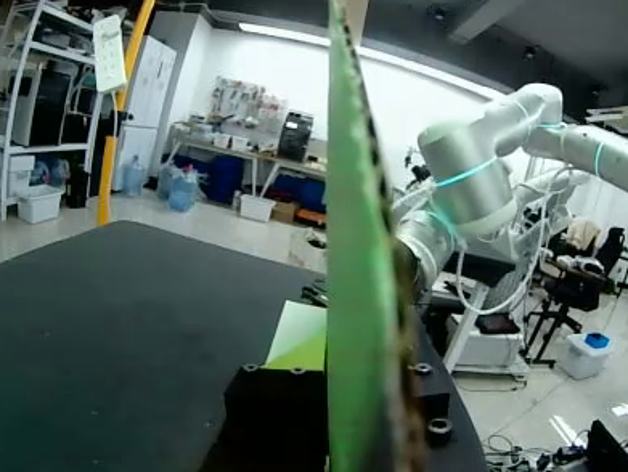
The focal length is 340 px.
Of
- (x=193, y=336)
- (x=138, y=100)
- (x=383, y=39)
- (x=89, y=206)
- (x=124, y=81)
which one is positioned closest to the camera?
(x=193, y=336)

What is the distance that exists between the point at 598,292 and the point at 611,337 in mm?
1007

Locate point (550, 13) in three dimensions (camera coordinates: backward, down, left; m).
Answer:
(-2.485, -2.464, -2.614)

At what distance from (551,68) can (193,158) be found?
5.485m

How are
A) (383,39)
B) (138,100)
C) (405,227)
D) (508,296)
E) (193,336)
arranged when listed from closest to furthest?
(193,336), (405,227), (508,296), (138,100), (383,39)

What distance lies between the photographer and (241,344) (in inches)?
15.90

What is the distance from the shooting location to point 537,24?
2.862 metres

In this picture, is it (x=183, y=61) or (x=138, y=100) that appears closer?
(x=138, y=100)

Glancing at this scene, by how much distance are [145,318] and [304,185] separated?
13.335 ft

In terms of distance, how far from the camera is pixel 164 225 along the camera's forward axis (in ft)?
10.123

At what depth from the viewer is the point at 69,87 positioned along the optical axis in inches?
89.93

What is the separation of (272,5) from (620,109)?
503.6cm

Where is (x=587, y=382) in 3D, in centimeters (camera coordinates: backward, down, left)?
(-165.8, 110.3, -189.7)

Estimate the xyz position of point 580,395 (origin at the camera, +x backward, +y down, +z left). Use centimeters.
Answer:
(-151.3, 109.2, -169.1)

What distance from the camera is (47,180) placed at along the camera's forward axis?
2.388 m

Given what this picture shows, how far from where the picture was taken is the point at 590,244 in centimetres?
360.0

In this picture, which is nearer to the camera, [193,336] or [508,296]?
[193,336]

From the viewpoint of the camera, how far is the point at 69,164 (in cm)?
271.4

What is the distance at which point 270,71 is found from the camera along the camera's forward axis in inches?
179.96

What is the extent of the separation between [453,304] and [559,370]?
1041mm

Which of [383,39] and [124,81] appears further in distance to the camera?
[383,39]

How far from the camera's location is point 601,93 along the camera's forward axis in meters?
3.468

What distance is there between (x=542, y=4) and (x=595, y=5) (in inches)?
25.57
